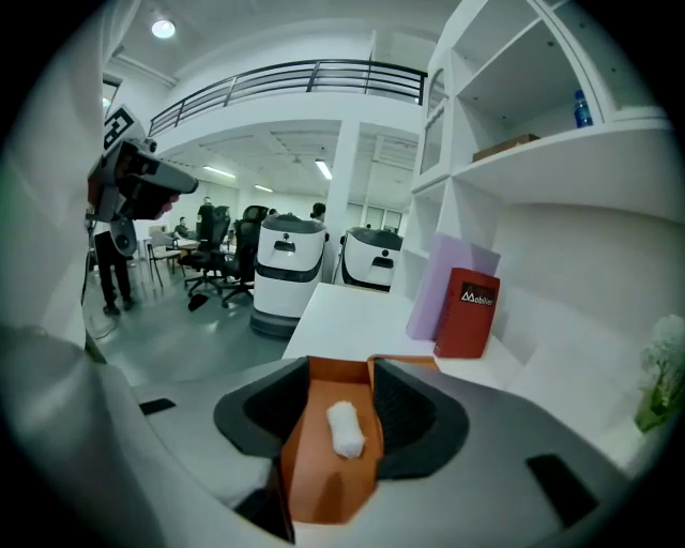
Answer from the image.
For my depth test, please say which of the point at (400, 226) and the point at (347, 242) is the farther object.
the point at (400, 226)

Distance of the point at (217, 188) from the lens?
4.02 meters

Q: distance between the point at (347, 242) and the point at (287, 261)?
0.51 meters

